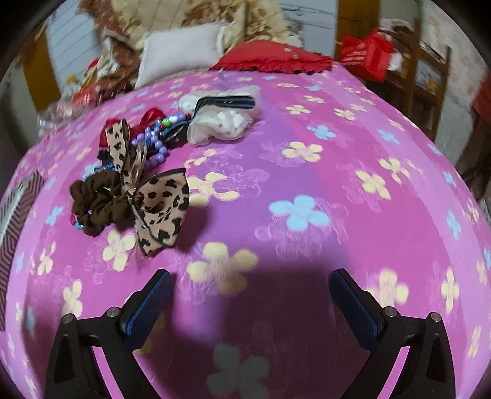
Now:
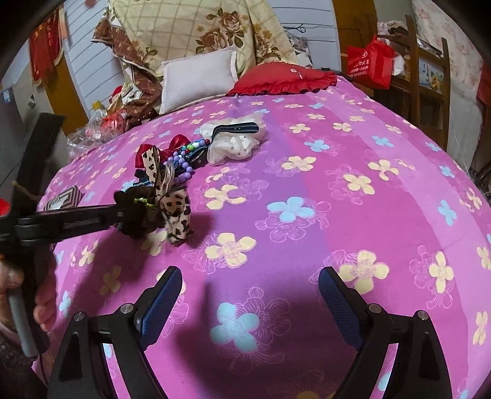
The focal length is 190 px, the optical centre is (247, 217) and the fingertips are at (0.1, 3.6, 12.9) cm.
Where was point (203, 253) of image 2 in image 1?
[185, 273]
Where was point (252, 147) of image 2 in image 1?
[244, 126]
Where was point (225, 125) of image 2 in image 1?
[212, 97]
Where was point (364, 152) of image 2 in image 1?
[373, 146]
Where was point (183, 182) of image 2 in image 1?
[155, 166]
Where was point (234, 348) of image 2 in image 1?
out of view
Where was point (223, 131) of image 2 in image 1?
[210, 104]
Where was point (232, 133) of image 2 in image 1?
[221, 107]
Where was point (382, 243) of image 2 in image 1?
[401, 260]
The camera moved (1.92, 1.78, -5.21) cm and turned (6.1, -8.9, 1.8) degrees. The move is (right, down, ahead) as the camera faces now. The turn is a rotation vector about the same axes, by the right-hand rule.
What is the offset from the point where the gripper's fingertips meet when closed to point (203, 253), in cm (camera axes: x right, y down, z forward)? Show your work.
In image 1: (185, 273)
Lens distortion: small
Corrected for the turn = (185, 273) rotated by (-6.1, 8.9, -1.8) degrees = (217, 295)
Disparity in y = 295 − 253 = 42 px
Pixels from centre = 295 − 217 = 78 px
Depth = (focal length × move down − pixels from centre × move ahead) ÷ disparity = (190 × 1.78 − 78 × (-5.21)) ÷ 42 = (338.2 − (-406.38)) ÷ 42 = 744.58 ÷ 42 = 17.7 cm
Right of the camera ≈ -4.2 cm
Down from the camera ≈ 3.5 cm
Offset = (right, down, depth) − fingertips = (-4.2, 3.5, 17.7) − (0.1, 3.6, 12.9) = (-4.3, -0.1, 4.8) cm
If I closed now, would that point be between the fingertips? no
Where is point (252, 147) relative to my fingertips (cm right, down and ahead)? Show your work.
In image 1: (244, 126)
Lens distortion: small
Corrected for the turn = (244, 126) rotated by (-6.1, 8.9, -1.8) degrees = (271, 149)
Disparity in x = 271 − 252 = 19 px
Pixels from centre = 271 − 247 = 24 px
Depth = (focal length × move right − pixels from centre × move ahead) ÷ disparity = (190 × 1.92 − 24 × (-5.21)) ÷ 19 = (364.8 − (-125.04)) ÷ 19 = 489.84 ÷ 19 = 25.8 cm
Right of the camera ≈ 0.7 cm
Down from the camera ≈ -10.0 cm
Offset = (right, down, depth) − fingertips = (0.7, -10.0, 25.8) − (0.1, 3.6, 12.9) = (0.6, -13.6, 12.9) cm
If I closed now, would that point be between the fingertips? no
